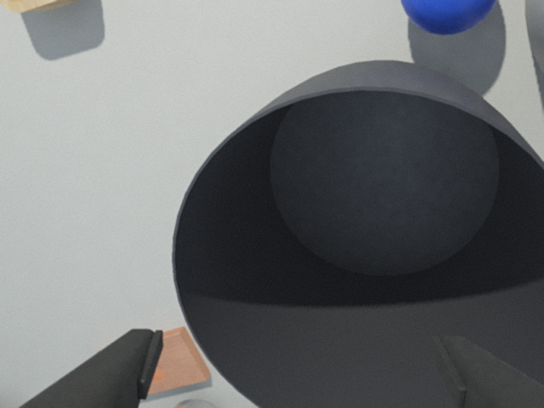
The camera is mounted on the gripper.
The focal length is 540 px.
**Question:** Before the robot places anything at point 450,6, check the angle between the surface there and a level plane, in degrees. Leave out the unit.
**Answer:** 23

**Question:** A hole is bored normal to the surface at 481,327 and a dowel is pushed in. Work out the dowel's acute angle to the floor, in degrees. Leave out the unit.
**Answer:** 3

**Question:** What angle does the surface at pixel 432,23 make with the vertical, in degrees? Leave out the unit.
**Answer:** 36

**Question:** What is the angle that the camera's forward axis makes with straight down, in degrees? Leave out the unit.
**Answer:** 26

